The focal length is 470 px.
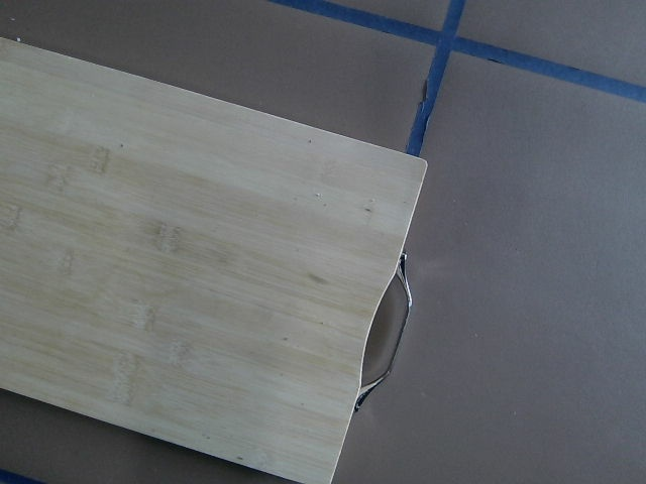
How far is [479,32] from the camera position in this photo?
327 mm

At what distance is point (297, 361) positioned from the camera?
0.33 meters

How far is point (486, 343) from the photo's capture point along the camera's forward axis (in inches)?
13.06

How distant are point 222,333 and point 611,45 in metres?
0.34

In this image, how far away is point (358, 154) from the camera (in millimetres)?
323

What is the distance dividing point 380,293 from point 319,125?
12.7cm

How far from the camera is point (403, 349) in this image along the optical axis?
0.33 m

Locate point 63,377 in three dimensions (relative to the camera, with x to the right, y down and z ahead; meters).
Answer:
(-0.188, 0.099, 0.336)

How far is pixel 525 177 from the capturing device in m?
0.33

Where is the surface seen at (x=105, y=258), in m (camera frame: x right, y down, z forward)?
(-0.155, 0.013, 0.331)

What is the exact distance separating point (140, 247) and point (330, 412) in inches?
6.99

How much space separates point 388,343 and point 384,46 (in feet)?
0.69

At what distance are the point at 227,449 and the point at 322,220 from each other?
0.18 meters

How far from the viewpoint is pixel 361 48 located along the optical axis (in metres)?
0.33

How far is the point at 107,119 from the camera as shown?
0.33 meters

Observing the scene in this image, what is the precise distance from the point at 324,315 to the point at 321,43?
19.2 cm

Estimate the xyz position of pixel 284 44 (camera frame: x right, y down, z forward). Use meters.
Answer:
(-0.029, -0.140, 0.333)

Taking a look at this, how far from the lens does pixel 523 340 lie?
331mm
